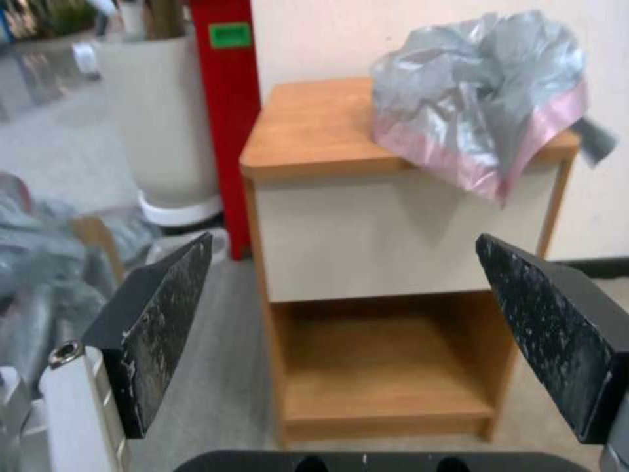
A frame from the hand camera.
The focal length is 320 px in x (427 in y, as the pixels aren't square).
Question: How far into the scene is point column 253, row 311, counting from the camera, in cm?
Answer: Somewhere near 84.9cm.

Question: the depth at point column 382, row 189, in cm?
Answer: The depth is 37.9cm.

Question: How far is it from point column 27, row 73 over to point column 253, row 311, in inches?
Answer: The distance is about 169.5in.

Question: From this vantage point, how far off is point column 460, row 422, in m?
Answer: Looks like 0.570m.

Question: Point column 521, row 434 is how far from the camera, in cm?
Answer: Depth: 58.6cm.

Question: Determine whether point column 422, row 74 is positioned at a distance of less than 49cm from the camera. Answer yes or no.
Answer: Yes.

